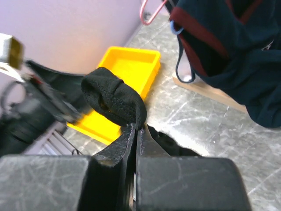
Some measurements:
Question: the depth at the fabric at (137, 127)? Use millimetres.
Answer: About 123 mm.

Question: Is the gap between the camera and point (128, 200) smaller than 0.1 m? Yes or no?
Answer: Yes.

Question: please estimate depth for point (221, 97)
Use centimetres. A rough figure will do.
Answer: About 50 cm.

